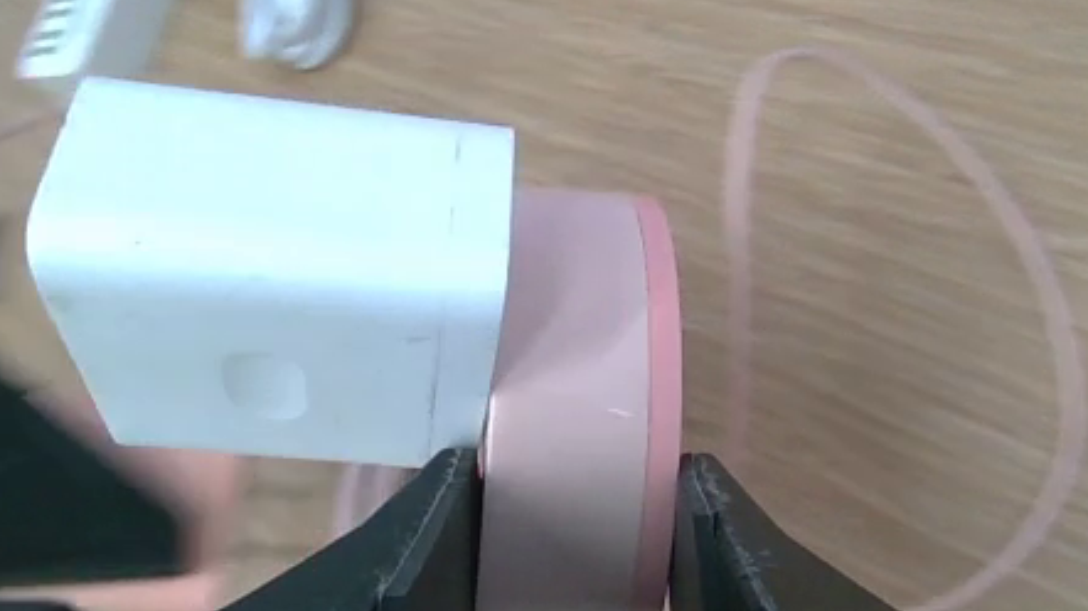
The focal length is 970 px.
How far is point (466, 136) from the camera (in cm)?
13.0
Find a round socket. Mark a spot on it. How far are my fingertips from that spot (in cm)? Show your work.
Where the fingertips would meet: pixel (573, 485), depth ≈ 14.9 cm
Round socket: pixel (584, 395), depth ≈ 13.1 cm
Ahead = object depth − fingertip depth = 13.1 − 14.9 = -1.8 cm
Right of the fingertips ≈ 0.2 cm
Down from the fingertips ≈ -1.4 cm
Total distance = √(ahead² + right² + down²) = √((-1.8)² + 0.2² + (-1.4)²) = 2.3 cm
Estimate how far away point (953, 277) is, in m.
0.273
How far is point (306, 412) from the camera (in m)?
0.137
